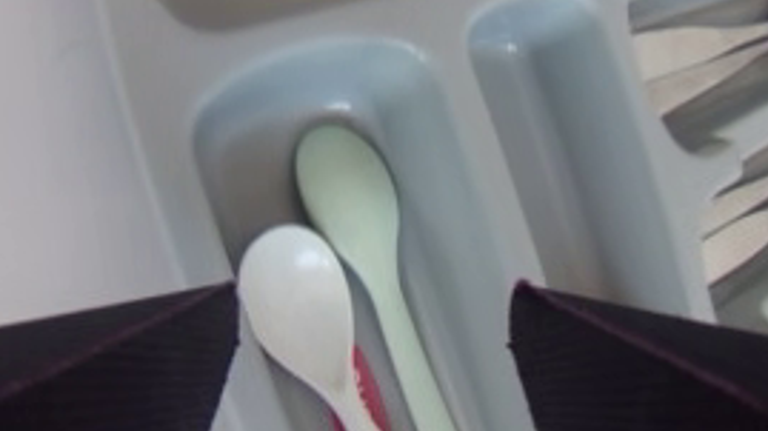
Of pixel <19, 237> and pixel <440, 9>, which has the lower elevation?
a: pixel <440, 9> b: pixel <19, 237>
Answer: b
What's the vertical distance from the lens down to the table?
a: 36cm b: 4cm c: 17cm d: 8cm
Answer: c
